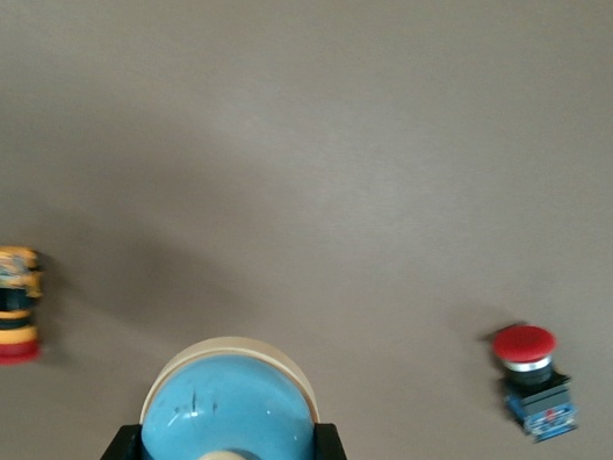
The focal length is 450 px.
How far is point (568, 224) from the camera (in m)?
0.308
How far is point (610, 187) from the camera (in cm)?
30.2
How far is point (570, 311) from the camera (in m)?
0.324
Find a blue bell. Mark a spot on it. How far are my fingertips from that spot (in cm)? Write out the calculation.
Where the fingertips would meet: at (227, 444), depth ≈ 16.4 cm
Blue bell: at (228, 441), depth ≈ 13.0 cm
Ahead = object depth − fingertip depth = 13.0 − 16.4 = -3.4 cm
Right of the fingertips ≈ 0.2 cm
Down from the fingertips ≈ -1.3 cm
Distance = √(ahead² + right² + down²) = √((-3.4)² + 0.2² + (-1.3)²) = 3.6 cm
